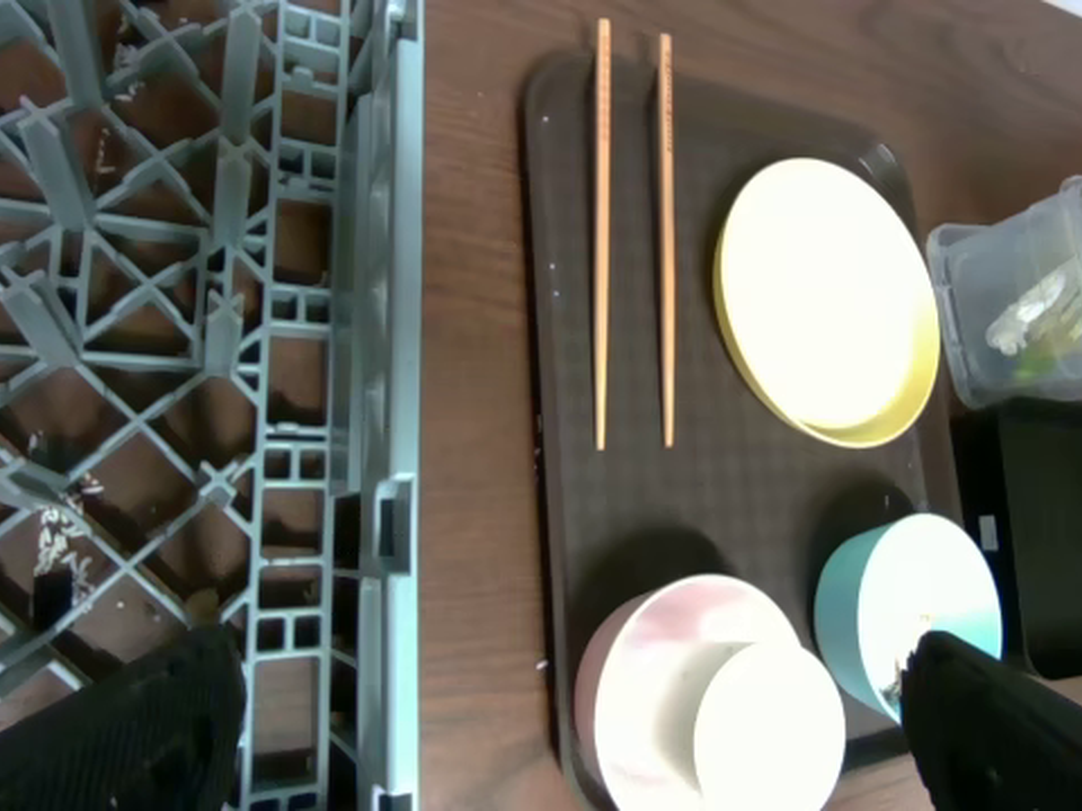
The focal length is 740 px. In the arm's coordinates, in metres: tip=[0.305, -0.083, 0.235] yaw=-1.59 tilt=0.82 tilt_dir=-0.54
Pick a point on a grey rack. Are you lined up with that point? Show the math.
Grey rack: at (348, 460)
Spot straight below the gripper: (299, 602)
Gap right in the image ~ 0.009 m
Gap up in the image ~ 0.054 m
Image right, in the arm's axes = (cos(yaw), sin(yaw)) = (cos(-1.59), sin(-1.59)) = (-0.019, -1.000)
Image up, in the arm's axes = (-sin(yaw), cos(yaw)) = (1.000, -0.019)
Move = gap right * image right + gap up * image up = 0.009 * (-0.019, -1.000) + 0.054 * (1.000, -0.019) = (0.054, -0.010) m
Target = tip + move = (0.305, -0.083) + (0.054, -0.010) = (0.359, -0.093) m
Distance to move = sqrt(0.054**2 + (-0.010)**2) = 0.055 m
Lined up (within 0.02 m)? 0.055 >= 0.02, so no
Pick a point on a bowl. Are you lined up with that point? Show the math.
Bowl: at (909, 584)
Spot straight below the gripper: (299, 602)
Gap right in the image ~ 0.334 m
Gap up in the image ~ 0.008 m
Image right, in the arm's axes = (cos(yaw), sin(yaw)) = (cos(-1.59), sin(-1.59)) = (-0.019, -1.000)
Image up, in the arm's axes = (-sin(yaw), cos(yaw)) = (1.000, -0.019)
Move = gap right * image right + gap up * image up = 0.334 * (-0.019, -1.000) + 0.008 * (1.000, -0.019) = (0.002, -0.334) m
Target = tip + move = (0.305, -0.083) + (0.002, -0.334) = (0.307, -0.417) m
Distance to move = sqrt(0.002**2 + (-0.334)**2) = 0.334 m
Lined up (within 0.02 m)? 0.334 >= 0.02, so no
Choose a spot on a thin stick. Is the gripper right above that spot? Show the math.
Thin stick: at (602, 34)
Spot straight below the gripper: (299, 602)
Gap right in the image ~ 0.129 m
Gap up in the image ~ 0.305 m
Image right, in the arm's axes = (cos(yaw), sin(yaw)) = (cos(-1.59), sin(-1.59)) = (-0.019, -1.000)
Image up, in the arm's axes = (-sin(yaw), cos(yaw)) = (1.000, -0.019)
Move = gap right * image right + gap up * image up = 0.129 * (-0.019, -1.000) + 0.305 * (1.000, -0.019) = (0.303, -0.135) m
Target = tip + move = (0.305, -0.083) + (0.303, -0.135) = (0.608, -0.218) m
Distance to move = sqrt(0.303**2 + (-0.135)**2) = 0.332 m
Lined up (within 0.02 m)? 0.332 >= 0.02, so no
